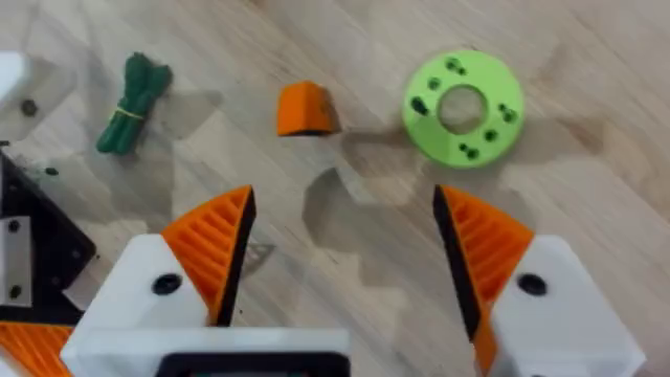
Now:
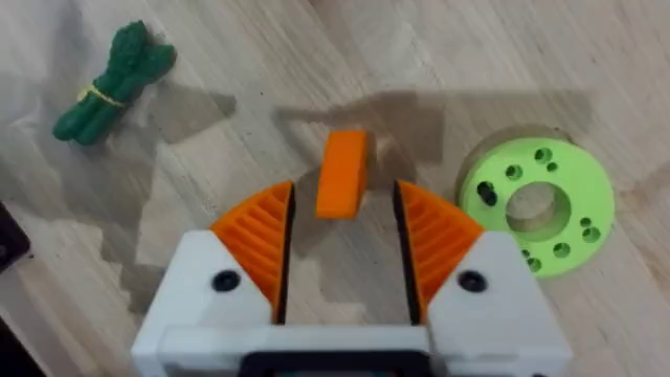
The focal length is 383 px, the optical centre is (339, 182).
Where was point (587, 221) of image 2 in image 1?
[503, 106]
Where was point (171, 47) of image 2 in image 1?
[166, 66]
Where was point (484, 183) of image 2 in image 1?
[414, 99]
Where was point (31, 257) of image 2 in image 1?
[98, 257]
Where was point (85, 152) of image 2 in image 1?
[121, 163]
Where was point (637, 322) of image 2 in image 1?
[578, 183]
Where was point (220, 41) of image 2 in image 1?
[200, 53]
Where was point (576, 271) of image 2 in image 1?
[515, 154]
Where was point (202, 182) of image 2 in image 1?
[210, 162]
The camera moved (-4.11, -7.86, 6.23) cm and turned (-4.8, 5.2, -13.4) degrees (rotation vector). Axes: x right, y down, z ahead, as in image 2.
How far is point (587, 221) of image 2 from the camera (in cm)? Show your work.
Match in image 1: (503, 106)
Lens distortion: small
Corrected for the turn = (503, 106) rotated by (4.8, -5.2, 13.4) degrees = (482, 111)
Shift in y = 111 − 221 = -110 px
Pixels from centre = 111 − 182 = -71 px
Depth = (focal length × move down − pixels from centre × move ahead) ÷ shift = (383 × (-7.86) − (-71) × 6.23) ÷ (-110) = (-3010.38 − (-442.33)) ÷ (-110) = -2568.05 ÷ (-110) = 23.3 cm
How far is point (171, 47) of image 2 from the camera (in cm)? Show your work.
Match in image 1: (166, 66)
Lens distortion: small
Corrected for the turn = (166, 66) rotated by (4.8, -5.2, 13.4) degrees = (154, -21)
Shift in y = -21 − 47 = -68 px
Pixels from centre = -21 − 182 = -203 px
Depth = (focal length × move down − pixels from centre × move ahead) ÷ shift = (383 × (-7.86) − (-203) × 6.23) ÷ (-68) = (-3010.38 − (-1264.69)) ÷ (-68) = -1745.69 ÷ (-68) = 25.7 cm
